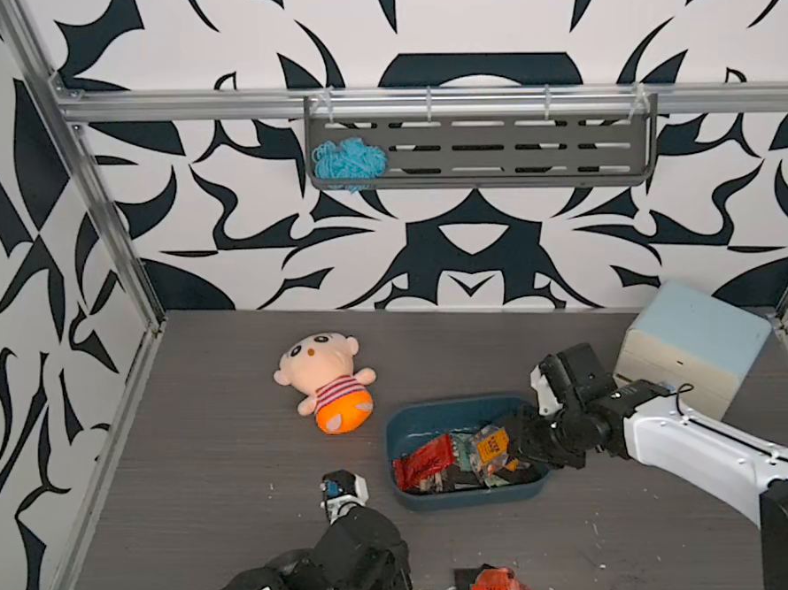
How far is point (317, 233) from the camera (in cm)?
114.1
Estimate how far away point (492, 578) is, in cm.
90.1
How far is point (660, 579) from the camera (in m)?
0.908
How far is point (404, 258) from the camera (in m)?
1.175
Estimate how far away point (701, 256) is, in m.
1.182
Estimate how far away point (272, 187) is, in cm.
106.5
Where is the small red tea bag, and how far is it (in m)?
(421, 470), 0.984 m
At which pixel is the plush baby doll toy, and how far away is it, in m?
(320, 364), 1.047 m
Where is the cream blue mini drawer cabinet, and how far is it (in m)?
(709, 344), 1.007 m
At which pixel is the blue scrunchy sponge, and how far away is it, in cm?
(349, 160), 92.0 cm
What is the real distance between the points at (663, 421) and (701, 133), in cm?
57.0
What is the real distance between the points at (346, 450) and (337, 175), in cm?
40.2
